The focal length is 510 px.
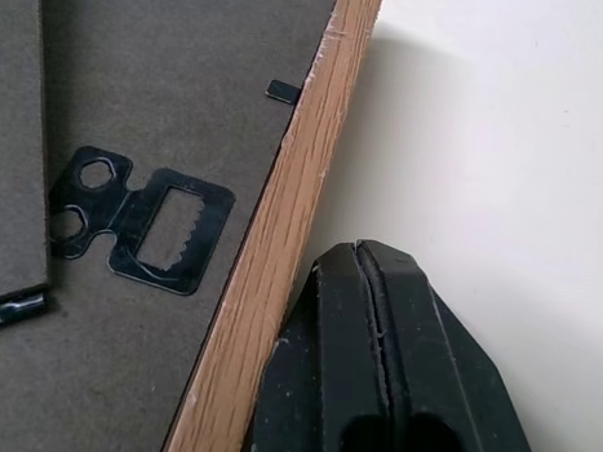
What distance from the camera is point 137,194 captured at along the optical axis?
0.091 meters

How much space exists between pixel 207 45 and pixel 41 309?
0.065m

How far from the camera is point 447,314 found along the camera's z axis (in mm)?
74

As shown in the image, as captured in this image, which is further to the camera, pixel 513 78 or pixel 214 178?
pixel 513 78

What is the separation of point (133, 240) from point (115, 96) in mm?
34

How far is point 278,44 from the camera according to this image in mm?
111

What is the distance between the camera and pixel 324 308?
0.070m

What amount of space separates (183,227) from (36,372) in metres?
0.031

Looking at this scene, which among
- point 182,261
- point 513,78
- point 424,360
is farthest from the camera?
point 513,78

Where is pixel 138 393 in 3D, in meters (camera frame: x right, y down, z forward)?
(-0.024, 0.024, 0.075)

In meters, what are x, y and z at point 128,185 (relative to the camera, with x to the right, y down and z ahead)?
(-0.031, -0.007, 0.092)

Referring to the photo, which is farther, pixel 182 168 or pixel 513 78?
pixel 513 78

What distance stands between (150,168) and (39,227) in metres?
0.022

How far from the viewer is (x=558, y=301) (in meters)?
0.107

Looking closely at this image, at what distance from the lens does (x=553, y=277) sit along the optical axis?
110 mm

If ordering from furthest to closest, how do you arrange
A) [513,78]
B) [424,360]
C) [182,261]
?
[513,78]
[182,261]
[424,360]

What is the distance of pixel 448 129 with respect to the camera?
13.0 cm

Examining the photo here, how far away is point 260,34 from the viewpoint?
0.113m

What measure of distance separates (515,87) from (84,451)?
0.130 m

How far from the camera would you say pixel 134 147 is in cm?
9.6

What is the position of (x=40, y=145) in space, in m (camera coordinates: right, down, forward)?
(-0.046, -0.014, 0.089)
